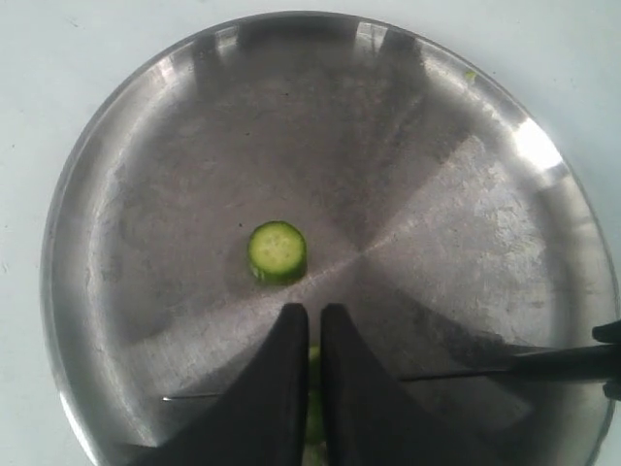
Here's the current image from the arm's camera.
The camera is separated from the steel plate near column 438, row 194 by 25 cm.
Seen from the camera, the cut round green slice near column 277, row 252 lies at a depth of 20 cm.
A string stretched from the steel plate near column 438, row 194 to the cut round green slice near column 277, row 252 would measure 10 cm.
